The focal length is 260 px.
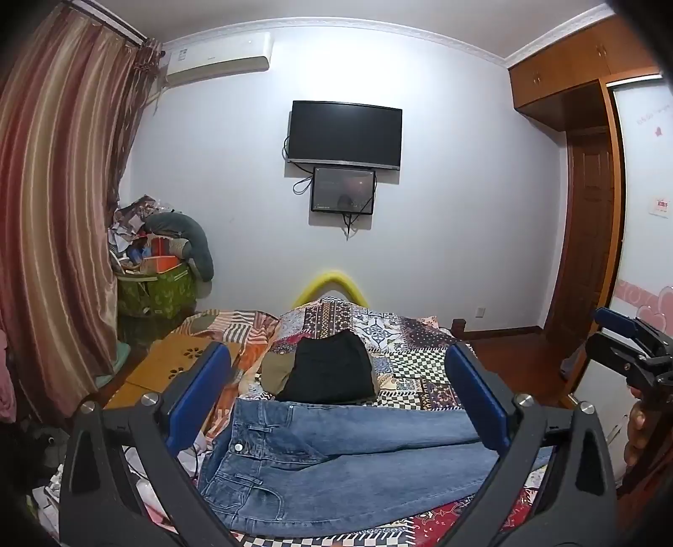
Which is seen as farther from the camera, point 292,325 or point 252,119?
point 252,119

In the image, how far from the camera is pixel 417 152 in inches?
63.15

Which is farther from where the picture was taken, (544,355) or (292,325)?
(544,355)

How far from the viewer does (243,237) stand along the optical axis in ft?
5.528

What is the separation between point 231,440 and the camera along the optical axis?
15.89 inches

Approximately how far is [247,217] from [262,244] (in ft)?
0.689

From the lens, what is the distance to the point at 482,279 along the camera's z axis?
1.878 meters

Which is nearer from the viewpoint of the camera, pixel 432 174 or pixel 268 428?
pixel 268 428

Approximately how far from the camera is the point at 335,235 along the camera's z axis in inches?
67.75

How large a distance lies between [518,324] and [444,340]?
71.66 inches

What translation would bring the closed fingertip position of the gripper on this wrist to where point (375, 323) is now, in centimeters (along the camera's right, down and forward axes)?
(14.7, 16.8, 85.3)

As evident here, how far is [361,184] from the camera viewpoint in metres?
1.568

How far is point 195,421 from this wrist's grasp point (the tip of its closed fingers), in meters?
0.081

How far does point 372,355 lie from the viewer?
0.819m

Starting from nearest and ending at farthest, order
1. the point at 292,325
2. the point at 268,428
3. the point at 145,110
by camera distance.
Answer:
1. the point at 268,428
2. the point at 292,325
3. the point at 145,110

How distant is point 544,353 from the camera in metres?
1.691

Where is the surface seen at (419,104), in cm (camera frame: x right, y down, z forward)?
(59.4, -120.0, 151.5)

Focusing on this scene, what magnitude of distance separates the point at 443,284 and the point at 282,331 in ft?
4.447

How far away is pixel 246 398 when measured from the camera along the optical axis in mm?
572

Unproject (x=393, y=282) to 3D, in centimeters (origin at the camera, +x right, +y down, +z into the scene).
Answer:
(40.1, 8.2, 182.7)

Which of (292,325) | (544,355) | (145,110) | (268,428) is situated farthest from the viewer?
(544,355)

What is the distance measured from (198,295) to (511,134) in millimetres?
2863

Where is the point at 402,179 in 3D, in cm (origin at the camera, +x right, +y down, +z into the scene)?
(44.1, -62.5, 164.9)

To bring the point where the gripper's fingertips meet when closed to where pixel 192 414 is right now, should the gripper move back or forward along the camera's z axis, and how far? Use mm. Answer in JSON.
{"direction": "back", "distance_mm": 60}

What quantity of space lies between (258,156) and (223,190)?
33.5cm

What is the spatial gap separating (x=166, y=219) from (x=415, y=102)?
1.909 metres

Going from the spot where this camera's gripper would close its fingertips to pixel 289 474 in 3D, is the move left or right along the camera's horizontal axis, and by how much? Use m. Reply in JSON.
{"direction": "left", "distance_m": 0.088}
